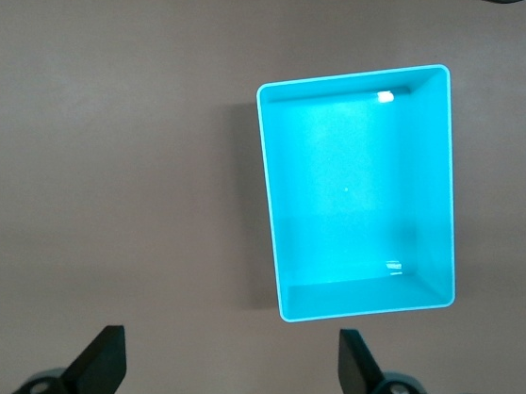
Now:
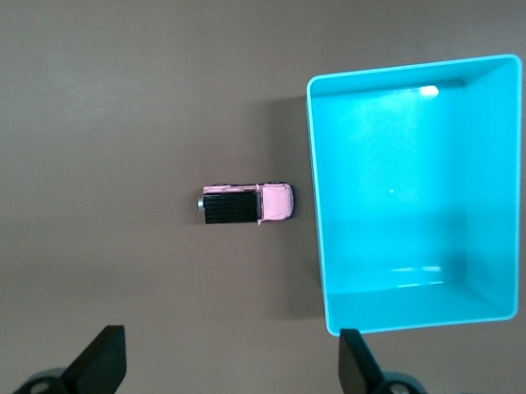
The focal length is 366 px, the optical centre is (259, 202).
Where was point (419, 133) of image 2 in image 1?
[371, 136]
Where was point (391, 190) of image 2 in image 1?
[346, 189]
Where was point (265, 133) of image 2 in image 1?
[229, 135]
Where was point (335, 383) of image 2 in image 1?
[296, 370]
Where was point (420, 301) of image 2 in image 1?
[371, 291]
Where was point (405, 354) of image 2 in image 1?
hidden
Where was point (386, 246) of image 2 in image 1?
[342, 241]
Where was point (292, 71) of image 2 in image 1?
[254, 78]
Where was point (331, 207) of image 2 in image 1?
[290, 205]
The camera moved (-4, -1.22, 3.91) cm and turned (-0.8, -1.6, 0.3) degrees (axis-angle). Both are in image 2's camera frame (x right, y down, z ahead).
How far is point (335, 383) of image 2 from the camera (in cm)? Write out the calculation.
Same point in image 1: (296, 370)
Lens distortion: small
With the camera's turn undone = (296, 370) rotated by (0.8, 1.6, -0.3) degrees = (307, 364)
Shift in x = 307 - 335 = -28 px
Pixels from centre = 307 - 259 = 48 px
Depth = (focal length · move right - pixels from centre · move ahead) / shift = (366 · (-4) - 48 · 3.91) / (-28) = (-1464 - 187.68) / (-28) = -1651.68 / (-28) = 59.0 cm
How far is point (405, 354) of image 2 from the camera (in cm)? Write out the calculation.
Same point in image 1: hidden, so can't triangulate
Depth by eye ≈ 57.3 cm
